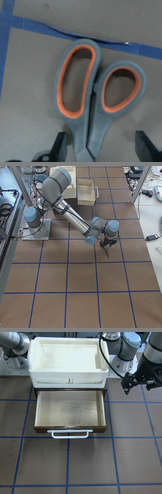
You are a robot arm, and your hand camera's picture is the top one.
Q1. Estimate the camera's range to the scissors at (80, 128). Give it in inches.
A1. 6

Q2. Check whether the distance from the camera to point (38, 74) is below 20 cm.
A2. yep

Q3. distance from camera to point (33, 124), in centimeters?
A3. 15

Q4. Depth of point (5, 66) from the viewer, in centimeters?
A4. 14

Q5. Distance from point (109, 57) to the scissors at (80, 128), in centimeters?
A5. 7

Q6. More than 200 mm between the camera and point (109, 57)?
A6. nope

